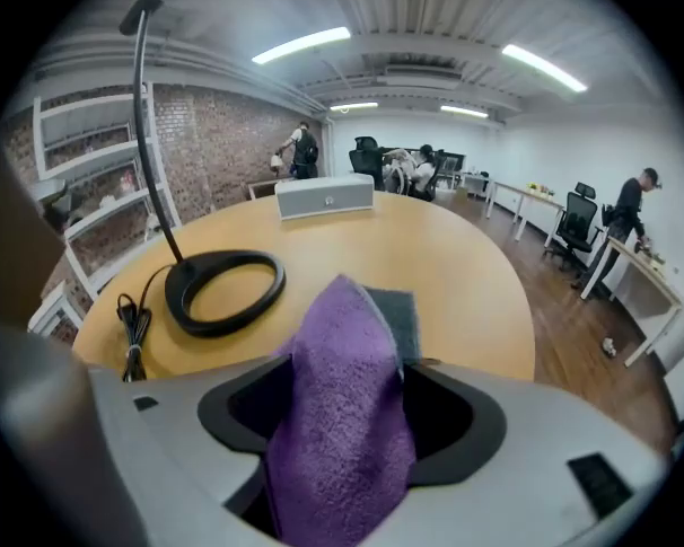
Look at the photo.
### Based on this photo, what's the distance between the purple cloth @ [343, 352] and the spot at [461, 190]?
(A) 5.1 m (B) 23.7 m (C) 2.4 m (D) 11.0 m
(A) 5.1 m

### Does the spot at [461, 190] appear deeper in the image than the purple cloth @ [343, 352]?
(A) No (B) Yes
(B) Yes

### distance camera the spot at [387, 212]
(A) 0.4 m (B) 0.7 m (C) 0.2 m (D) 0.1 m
(A) 0.4 m

